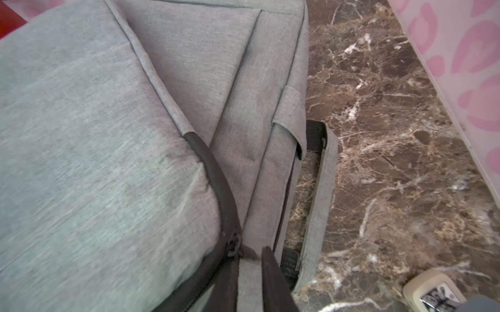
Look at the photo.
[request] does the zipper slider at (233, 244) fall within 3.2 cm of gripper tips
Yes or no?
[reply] yes
